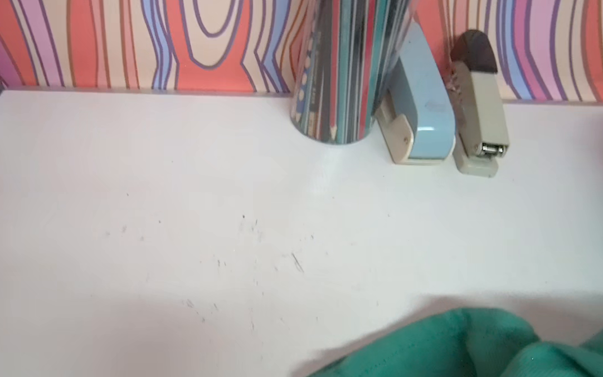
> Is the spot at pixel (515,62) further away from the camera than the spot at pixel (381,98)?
yep
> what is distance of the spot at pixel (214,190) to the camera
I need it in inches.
12.8 inches
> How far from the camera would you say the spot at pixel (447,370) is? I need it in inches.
9.7 inches
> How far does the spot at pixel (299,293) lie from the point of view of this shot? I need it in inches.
10.7 inches
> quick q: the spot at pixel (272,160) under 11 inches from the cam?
nope
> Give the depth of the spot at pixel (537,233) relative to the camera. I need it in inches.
14.0 inches
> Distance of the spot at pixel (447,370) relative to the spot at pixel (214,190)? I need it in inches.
8.3 inches
